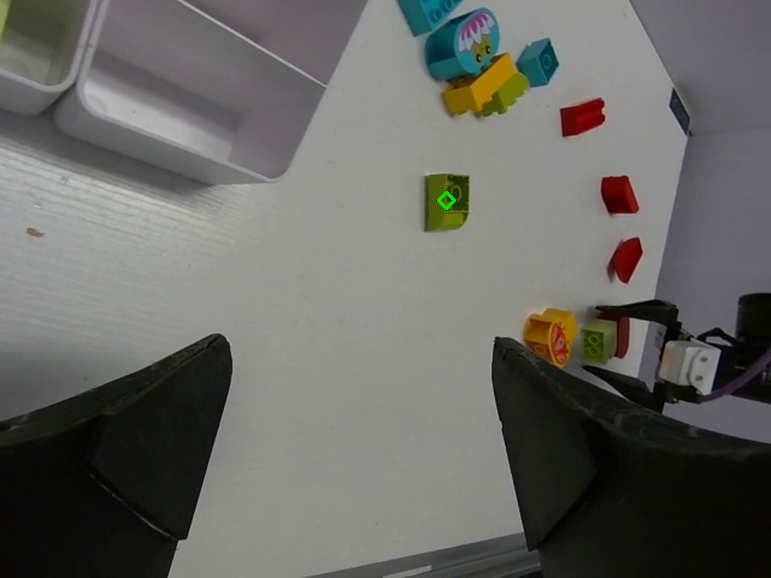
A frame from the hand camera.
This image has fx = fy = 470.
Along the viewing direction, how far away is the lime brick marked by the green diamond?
Depth: 15.8 inches.
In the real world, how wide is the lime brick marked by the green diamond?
My estimate is 1.5 inches.
